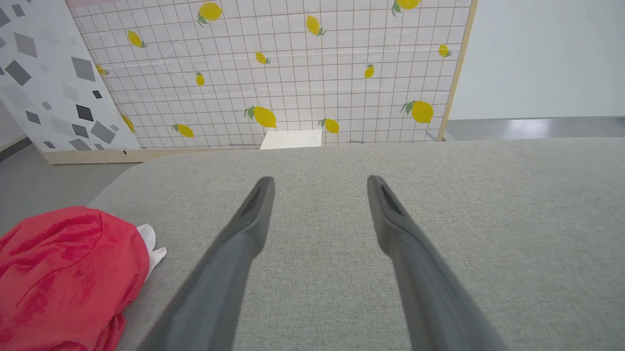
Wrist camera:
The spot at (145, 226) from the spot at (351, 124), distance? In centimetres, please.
It's about 77.5 cm.
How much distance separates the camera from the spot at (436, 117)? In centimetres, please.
It's roughly 88.6 cm from the lens.
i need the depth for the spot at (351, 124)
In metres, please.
Estimated at 0.925 m.
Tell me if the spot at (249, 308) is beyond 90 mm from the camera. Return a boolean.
True
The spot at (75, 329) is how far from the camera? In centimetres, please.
I'd say 15.1 cm.
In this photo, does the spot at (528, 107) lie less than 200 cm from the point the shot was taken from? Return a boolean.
True
